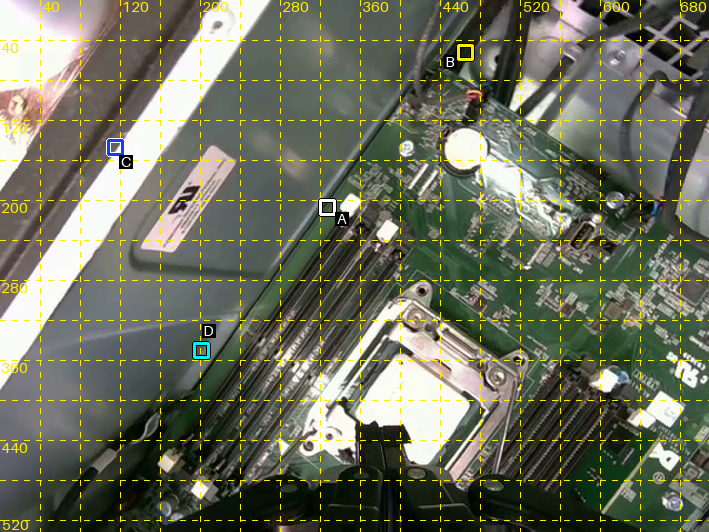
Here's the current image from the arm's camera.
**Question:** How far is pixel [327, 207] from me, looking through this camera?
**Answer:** Approx. 21.6 cm.

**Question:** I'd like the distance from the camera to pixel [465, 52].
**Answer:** Approx. 22.7 cm.

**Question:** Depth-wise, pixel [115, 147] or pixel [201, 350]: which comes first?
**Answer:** Pixel [115, 147].

